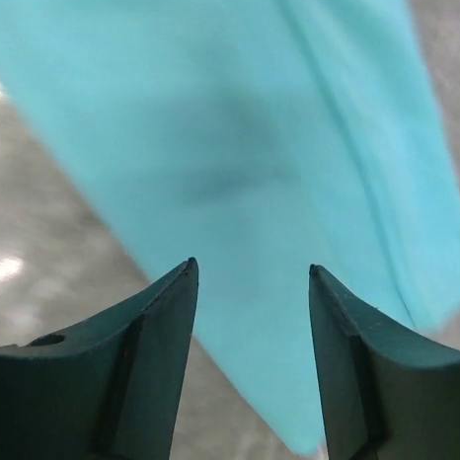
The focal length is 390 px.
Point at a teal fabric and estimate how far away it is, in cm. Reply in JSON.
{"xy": [248, 129], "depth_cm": 23.5}
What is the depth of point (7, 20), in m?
0.179
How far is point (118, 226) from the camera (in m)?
0.224
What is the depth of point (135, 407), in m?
0.081
